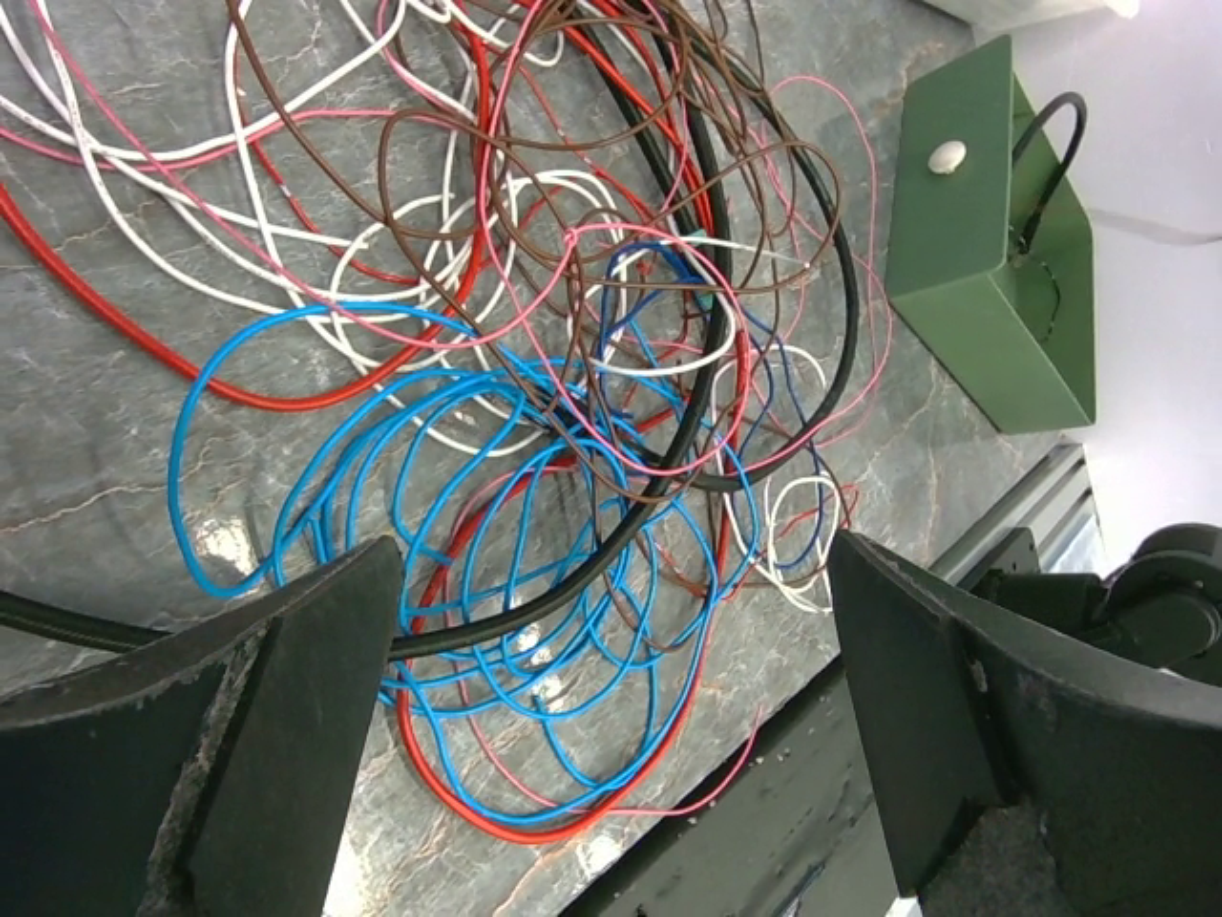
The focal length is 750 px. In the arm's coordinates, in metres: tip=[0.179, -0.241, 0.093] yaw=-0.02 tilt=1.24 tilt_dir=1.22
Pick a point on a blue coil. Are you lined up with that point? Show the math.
Blue coil: pixel (459, 554)
Spot straight below the gripper: (410, 576)
Gap right in the image ≈ 0.015 m
Gap up in the image ≈ 0.007 m
Image right, in the arm's axes = (cos(yaw), sin(yaw)) = (cos(-0.02), sin(-0.02)) = (1.000, -0.020)
Image up, in the arm's axes = (-sin(yaw), cos(yaw)) = (0.020, 1.000)
Move = gap right × image right + gap up × image up = 0.015 × (1.000, -0.020) + 0.007 × (0.020, 1.000) = (0.015, 0.007) m
Target = tip + move = (0.179, -0.241) + (0.015, 0.007) = (0.194, -0.234) m
Length of the move = √(0.015² + 0.007²) = 0.017 m
Lined up (within 0.02 m)? 0.017 < 0.02, so yes
